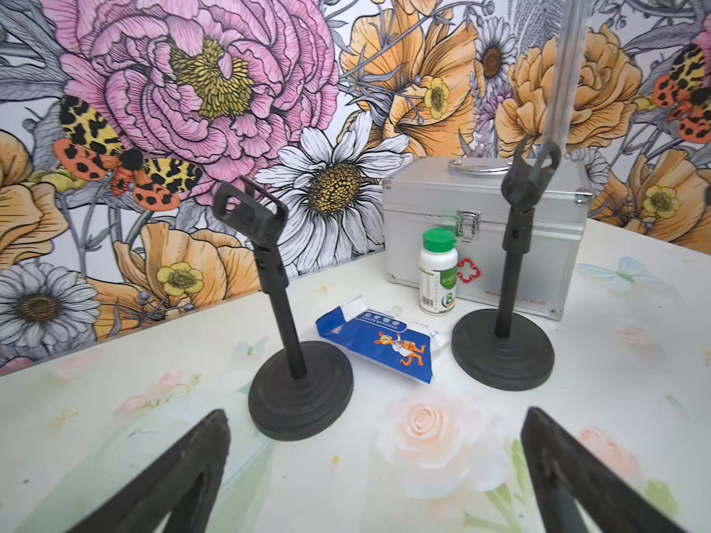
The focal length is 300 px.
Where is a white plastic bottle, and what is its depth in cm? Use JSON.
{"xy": [437, 287], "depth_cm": 40.5}
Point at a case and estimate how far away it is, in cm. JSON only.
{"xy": [440, 193], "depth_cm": 40.0}
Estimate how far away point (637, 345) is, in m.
0.355
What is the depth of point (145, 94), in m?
0.381
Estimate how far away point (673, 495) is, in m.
0.229
